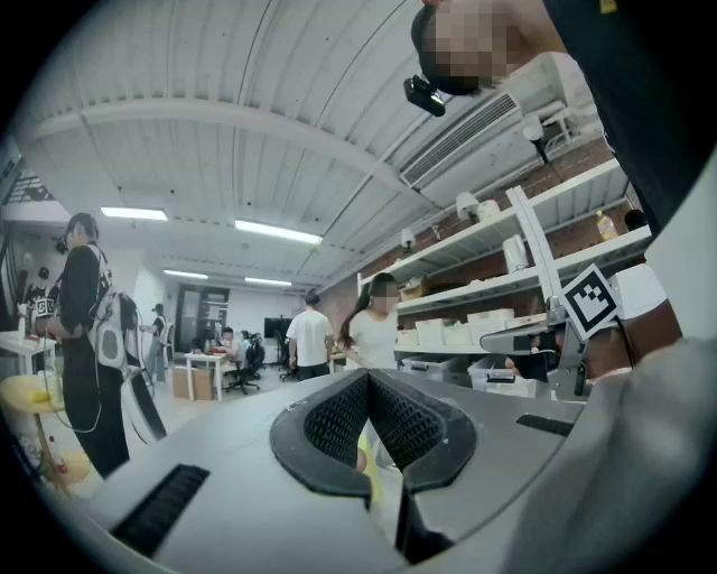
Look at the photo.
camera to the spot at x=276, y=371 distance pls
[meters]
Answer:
Its depth is about 4.26 m.
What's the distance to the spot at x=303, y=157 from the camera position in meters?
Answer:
I'd estimate 1.49 m.
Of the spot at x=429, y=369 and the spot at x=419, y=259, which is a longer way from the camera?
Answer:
The spot at x=419, y=259 is farther.
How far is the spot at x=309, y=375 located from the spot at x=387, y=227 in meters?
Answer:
Estimated: 2.57 m.
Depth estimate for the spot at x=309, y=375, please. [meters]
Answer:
Roughly 1.87 m from the viewpoint.
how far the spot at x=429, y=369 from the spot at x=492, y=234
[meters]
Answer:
Roughly 1.25 m.
